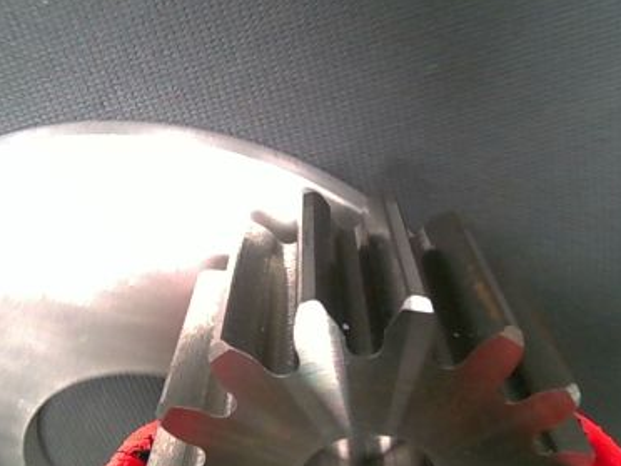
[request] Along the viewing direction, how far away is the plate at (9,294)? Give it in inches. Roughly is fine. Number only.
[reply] 4
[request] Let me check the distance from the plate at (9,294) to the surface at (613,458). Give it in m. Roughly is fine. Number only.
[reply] 0.09
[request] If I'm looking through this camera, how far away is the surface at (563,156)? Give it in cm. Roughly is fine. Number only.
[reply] 10
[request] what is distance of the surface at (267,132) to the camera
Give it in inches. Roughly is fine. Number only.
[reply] 4
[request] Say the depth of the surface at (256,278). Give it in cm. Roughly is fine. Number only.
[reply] 8
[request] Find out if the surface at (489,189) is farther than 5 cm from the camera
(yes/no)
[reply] yes
